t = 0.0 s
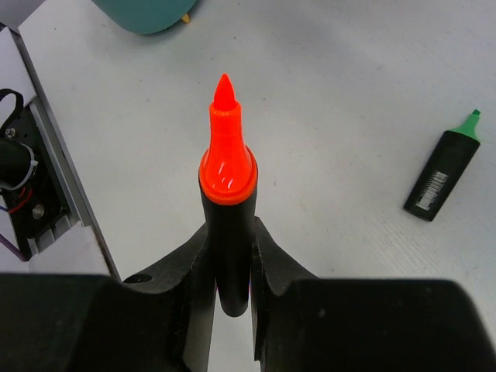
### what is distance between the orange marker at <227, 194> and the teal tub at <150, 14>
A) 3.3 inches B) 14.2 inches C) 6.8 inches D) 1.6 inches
B) 14.2 inches

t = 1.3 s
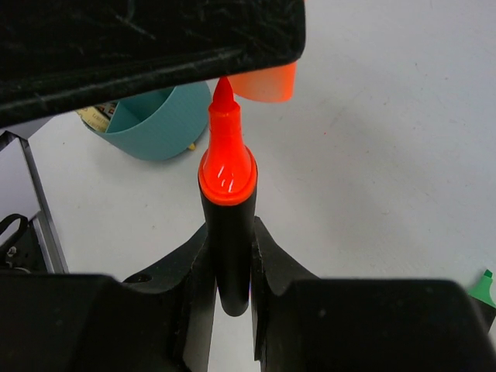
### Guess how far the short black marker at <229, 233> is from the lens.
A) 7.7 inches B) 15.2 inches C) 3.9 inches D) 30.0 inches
C) 3.9 inches

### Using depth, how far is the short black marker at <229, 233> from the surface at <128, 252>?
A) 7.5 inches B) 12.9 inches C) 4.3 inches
B) 12.9 inches

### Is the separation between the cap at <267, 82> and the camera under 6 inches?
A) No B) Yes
B) Yes

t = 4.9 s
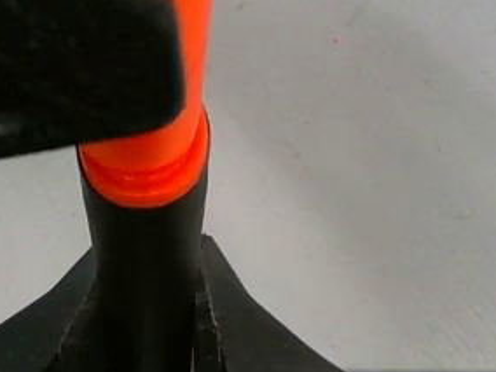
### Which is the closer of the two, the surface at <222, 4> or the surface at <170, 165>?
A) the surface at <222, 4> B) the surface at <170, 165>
B) the surface at <170, 165>

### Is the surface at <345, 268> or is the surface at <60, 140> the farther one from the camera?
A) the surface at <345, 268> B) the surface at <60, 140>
A) the surface at <345, 268>

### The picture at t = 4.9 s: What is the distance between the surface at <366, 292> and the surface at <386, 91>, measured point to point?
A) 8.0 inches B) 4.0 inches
B) 4.0 inches

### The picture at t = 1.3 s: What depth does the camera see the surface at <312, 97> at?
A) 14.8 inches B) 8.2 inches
A) 14.8 inches

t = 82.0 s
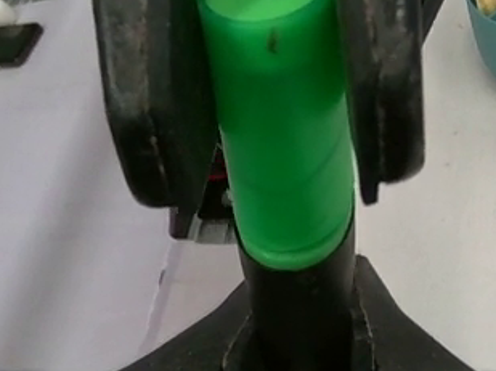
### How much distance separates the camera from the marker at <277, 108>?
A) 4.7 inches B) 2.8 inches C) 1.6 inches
B) 2.8 inches

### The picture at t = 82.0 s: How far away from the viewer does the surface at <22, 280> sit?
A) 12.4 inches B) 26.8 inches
B) 26.8 inches

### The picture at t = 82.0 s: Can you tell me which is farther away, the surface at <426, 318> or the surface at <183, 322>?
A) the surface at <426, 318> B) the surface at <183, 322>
B) the surface at <183, 322>

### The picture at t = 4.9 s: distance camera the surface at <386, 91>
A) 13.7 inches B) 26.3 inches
A) 13.7 inches

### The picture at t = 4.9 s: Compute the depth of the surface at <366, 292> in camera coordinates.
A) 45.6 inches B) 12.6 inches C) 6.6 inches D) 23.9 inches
B) 12.6 inches

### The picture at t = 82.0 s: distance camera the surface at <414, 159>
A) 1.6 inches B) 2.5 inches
B) 2.5 inches

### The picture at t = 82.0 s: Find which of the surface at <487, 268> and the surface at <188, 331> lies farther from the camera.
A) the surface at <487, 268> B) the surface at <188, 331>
A) the surface at <487, 268>

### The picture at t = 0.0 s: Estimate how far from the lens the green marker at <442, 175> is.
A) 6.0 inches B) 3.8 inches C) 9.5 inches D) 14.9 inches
C) 9.5 inches

